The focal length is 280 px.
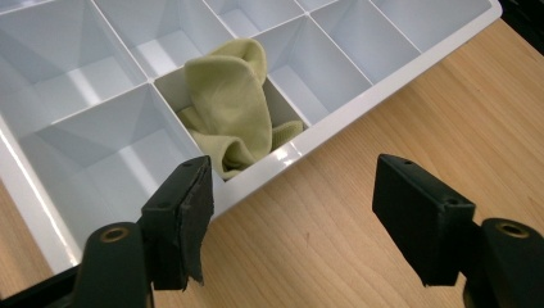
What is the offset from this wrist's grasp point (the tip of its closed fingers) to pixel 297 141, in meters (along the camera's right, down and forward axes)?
(0.002, -0.012, 0.010)

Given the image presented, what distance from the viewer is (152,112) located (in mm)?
168

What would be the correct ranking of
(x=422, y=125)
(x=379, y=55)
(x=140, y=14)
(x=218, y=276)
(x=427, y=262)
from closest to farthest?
1. (x=427, y=262)
2. (x=218, y=276)
3. (x=140, y=14)
4. (x=379, y=55)
5. (x=422, y=125)

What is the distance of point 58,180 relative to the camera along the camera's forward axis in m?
0.12

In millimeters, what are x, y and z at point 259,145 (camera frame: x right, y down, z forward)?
(-6, -4, 133)

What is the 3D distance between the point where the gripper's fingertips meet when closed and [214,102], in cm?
6.3

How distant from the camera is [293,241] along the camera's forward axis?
187 millimetres

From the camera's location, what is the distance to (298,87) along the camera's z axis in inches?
8.97

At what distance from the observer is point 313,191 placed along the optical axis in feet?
0.67

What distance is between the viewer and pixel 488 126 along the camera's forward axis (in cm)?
26.7

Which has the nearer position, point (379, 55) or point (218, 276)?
point (218, 276)

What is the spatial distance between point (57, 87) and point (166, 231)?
181 mm

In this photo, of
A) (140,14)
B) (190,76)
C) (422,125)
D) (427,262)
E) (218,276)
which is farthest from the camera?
(422,125)

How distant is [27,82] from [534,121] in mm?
440

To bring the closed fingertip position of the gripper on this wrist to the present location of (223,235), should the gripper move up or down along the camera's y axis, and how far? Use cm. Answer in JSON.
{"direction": "down", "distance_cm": 4.6}

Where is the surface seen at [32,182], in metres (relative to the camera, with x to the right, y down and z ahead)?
(-0.080, 0.010, 0.093)

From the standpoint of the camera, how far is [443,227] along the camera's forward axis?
6.4cm

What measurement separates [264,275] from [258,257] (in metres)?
0.01

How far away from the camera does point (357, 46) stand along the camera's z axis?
0.24 m

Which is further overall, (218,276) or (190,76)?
(218,276)

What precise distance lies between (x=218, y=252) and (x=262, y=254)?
28 millimetres

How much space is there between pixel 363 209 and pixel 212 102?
13.4 centimetres

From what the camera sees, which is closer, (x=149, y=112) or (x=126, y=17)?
(x=149, y=112)

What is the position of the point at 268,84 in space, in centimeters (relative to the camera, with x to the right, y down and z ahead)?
(-0.2, -4.1, 16.4)

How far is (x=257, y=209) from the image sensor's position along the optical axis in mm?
189

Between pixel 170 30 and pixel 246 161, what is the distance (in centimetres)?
15.0

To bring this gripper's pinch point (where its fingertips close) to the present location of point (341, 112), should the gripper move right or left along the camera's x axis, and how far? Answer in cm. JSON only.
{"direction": "right", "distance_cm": 2.5}
